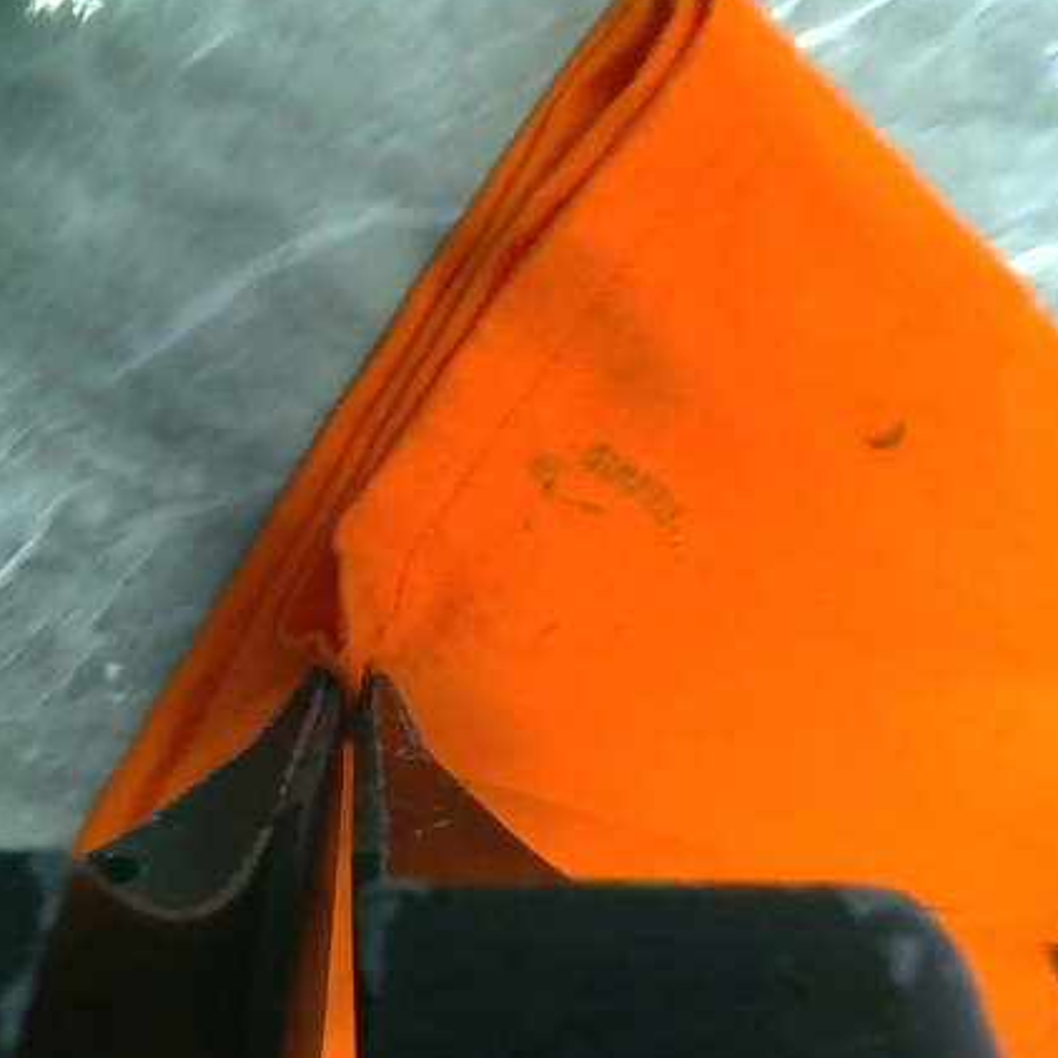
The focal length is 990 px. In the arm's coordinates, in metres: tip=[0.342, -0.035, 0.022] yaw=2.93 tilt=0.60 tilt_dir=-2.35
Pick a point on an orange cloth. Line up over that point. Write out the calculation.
Orange cloth: at (748, 542)
Going straight down, the gripper lands at: (337, 670)
Error right in the picture ≈ 0.076 m
Error up in the picture ≈ 0.013 m
Picture right, in the arm's axes = (cos(yaw), sin(yaw)) = (cos(2.93), sin(2.93)) = (-0.978, 0.210)
Picture up, in the arm's axes = (-sin(yaw), cos(yaw)) = (-0.210, -0.978)
Move = error right · picture right + error up · picture up = 0.076 · (-0.978, 0.210) + 0.013 · (-0.210, -0.978) = (-0.077, 0.003) m
Target = tip + move = (0.342, -0.035) + (-0.077, 0.003) = (0.265, -0.032) m
Distance to move = √((-0.077)² + 0.003²) = 0.077 m
Lined up to begin with (within 0.02 m)? 0.077 ≥ 0.02, so no
